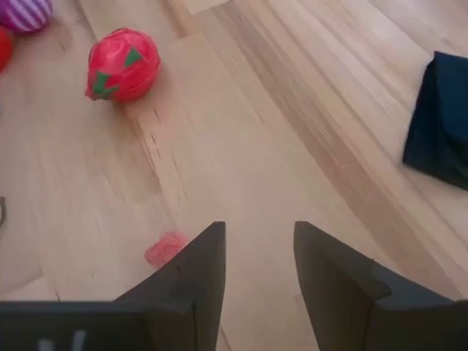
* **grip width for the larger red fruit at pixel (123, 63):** 5 centimeters
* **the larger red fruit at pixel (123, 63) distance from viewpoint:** 23 centimeters
